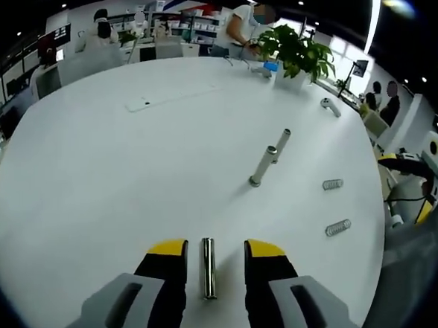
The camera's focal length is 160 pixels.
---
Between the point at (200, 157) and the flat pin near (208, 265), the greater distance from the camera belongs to the point at (200, 157).
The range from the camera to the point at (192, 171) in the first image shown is 7.8 in.
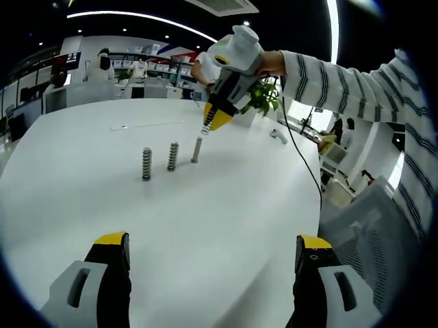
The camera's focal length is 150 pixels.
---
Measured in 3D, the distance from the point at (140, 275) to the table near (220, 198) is 7.0 in.
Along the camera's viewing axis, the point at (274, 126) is 49.9 in out.
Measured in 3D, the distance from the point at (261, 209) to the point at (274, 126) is 48.4 in.
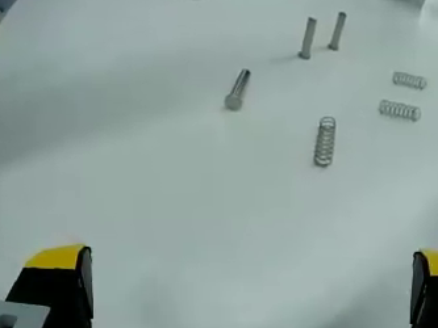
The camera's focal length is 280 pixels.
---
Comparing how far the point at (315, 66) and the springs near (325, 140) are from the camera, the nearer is the springs near (325, 140).
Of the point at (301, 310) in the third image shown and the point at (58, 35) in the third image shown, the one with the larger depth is the point at (58, 35) in the third image shown.
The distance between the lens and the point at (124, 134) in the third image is 9.7 in.
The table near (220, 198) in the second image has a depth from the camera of 9.8 in.
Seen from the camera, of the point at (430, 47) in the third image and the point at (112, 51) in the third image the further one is the point at (430, 47) in the third image.
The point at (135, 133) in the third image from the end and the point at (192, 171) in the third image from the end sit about 5.0 in from each other.
